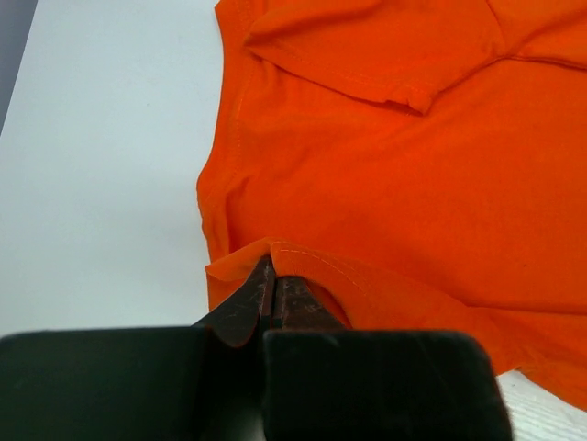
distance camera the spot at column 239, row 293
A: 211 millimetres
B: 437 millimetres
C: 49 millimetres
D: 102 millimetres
D
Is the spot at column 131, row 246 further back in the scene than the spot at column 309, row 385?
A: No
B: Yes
B
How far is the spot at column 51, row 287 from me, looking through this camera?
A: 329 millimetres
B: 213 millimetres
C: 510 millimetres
A
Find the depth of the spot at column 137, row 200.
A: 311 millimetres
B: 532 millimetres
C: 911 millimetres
A
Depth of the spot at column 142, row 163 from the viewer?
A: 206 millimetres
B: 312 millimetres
B
